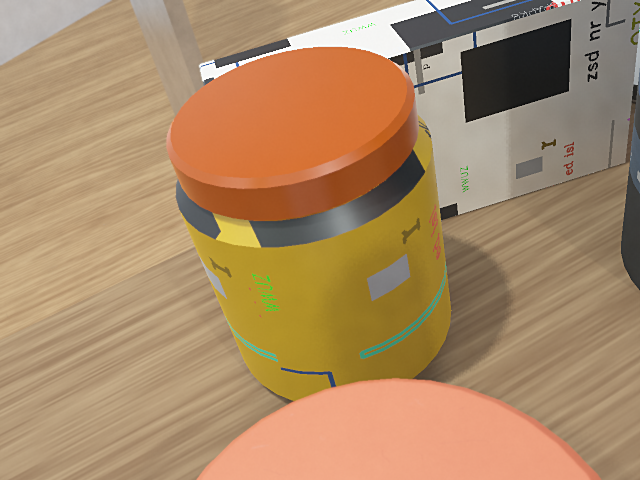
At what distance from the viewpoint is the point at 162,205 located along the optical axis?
1617 millimetres

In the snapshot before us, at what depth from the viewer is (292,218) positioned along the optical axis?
0.617 ft

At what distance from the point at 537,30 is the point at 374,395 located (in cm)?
19.5

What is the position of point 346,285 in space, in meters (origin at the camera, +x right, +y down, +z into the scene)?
(0.008, 0.013, 0.200)

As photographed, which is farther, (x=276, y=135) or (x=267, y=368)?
(x=267, y=368)

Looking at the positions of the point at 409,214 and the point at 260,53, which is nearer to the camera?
the point at 409,214

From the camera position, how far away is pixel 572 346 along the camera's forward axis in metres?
0.243

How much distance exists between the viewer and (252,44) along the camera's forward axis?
218.6cm

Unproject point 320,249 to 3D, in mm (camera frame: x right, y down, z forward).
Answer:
(0, 3, 190)

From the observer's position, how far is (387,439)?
104 millimetres

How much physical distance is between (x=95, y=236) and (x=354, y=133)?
1.486m

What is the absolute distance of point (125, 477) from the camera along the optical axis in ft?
0.785

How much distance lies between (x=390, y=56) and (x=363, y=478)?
0.601 ft

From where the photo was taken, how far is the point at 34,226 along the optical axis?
65.35 inches

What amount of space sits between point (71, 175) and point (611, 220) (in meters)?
1.710

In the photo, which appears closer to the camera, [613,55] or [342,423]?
[342,423]

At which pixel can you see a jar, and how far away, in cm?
(316, 217), 18.8 cm

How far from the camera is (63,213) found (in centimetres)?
167.7
